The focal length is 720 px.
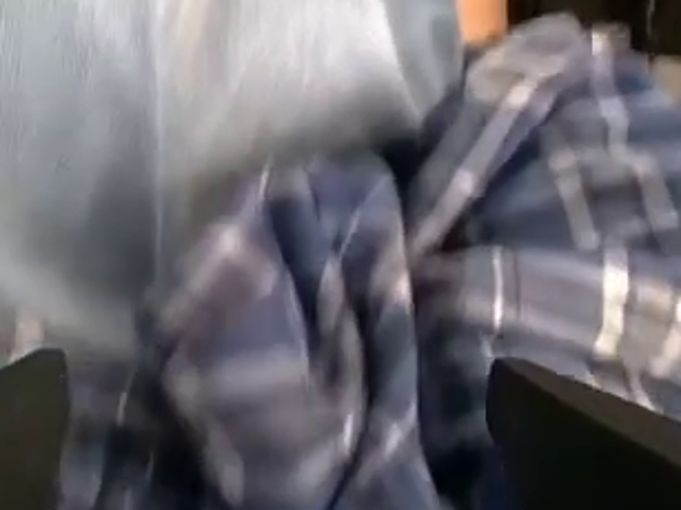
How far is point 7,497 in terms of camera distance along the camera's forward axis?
8.2cm

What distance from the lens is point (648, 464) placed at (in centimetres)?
8.0

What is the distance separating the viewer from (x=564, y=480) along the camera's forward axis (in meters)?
0.09

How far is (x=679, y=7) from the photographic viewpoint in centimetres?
52.6

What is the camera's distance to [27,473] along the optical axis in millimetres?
90

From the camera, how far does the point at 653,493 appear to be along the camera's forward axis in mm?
80

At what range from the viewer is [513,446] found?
105 mm
